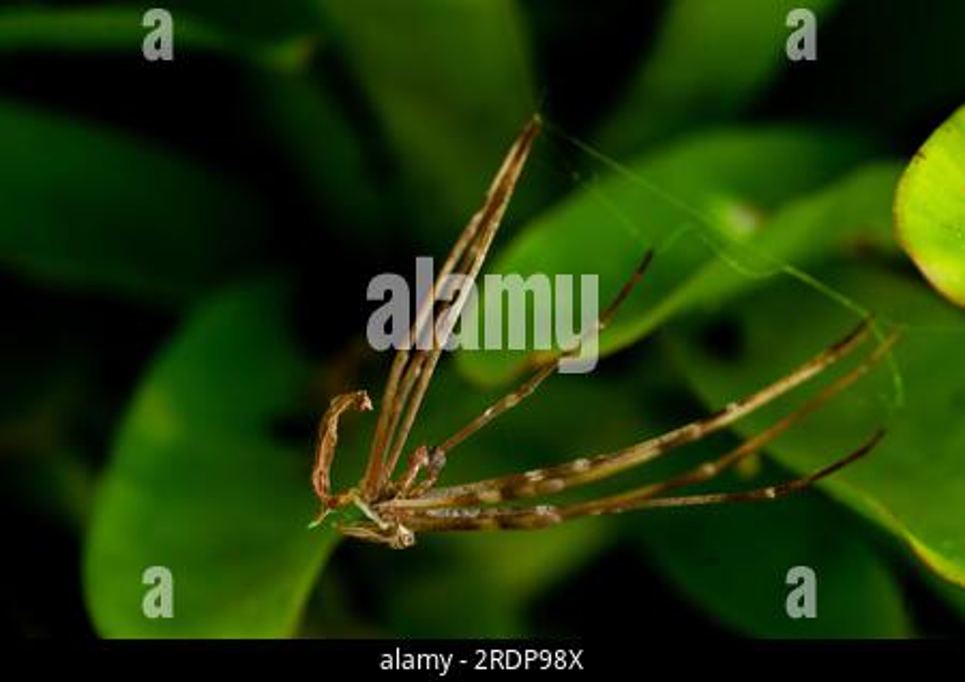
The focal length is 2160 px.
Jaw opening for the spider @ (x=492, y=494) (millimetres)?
Somewhere near 32 millimetres.
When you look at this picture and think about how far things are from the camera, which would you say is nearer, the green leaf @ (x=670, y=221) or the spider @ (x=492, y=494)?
Closer: the spider
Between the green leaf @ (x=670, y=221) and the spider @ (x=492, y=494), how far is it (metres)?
Just about 0.059 metres.
